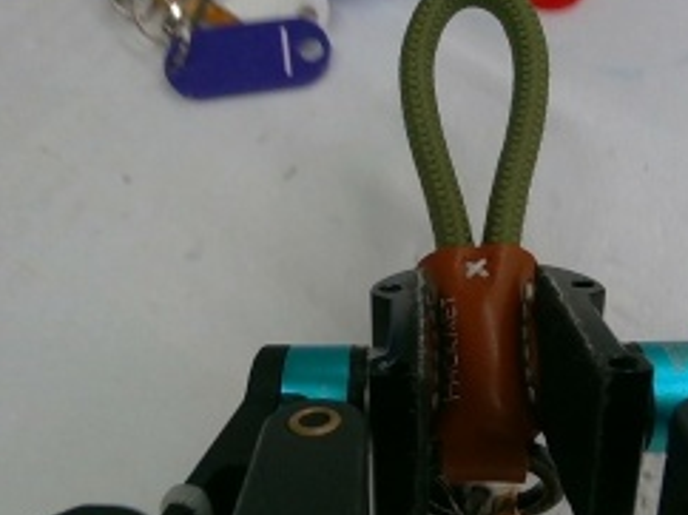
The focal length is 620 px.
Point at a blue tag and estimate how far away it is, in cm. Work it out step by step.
Position in the image: (260, 55)
Edge pixels: (165, 68), (328, 47)
Size in pixels = √((328 - 165)² + (68 - 47)²) = 164 px
Real size ≈ 4.7 cm
Depth = focal length × real size / size in pixels = 620 × 4.7 / 164 = 17.8 cm
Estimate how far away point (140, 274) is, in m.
0.154
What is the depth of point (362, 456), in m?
0.064
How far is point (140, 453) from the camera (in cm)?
13.5
